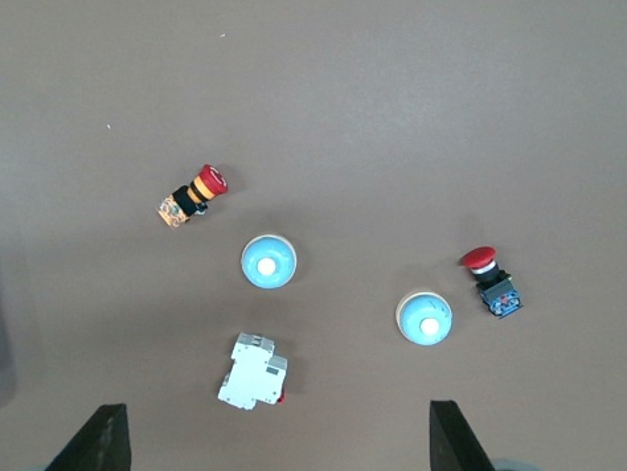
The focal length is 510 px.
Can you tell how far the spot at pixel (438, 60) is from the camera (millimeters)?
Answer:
I'd estimate 568 mm.
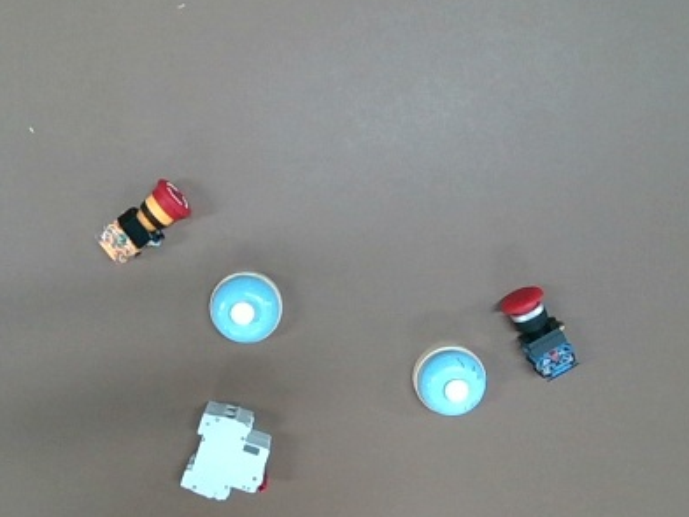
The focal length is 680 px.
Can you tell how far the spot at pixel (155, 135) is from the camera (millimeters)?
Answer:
I'd estimate 584 mm.
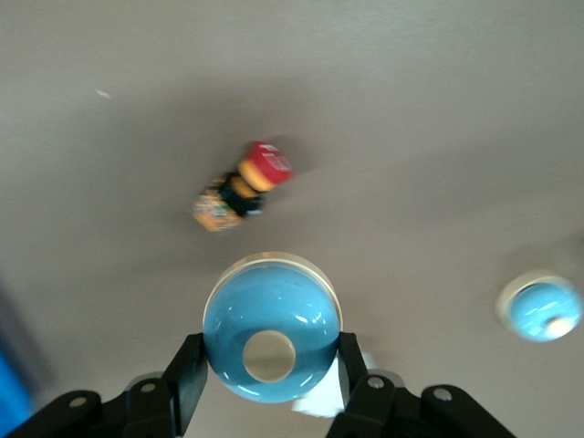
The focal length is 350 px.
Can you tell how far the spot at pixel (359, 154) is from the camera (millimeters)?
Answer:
I'd estimate 289 mm.
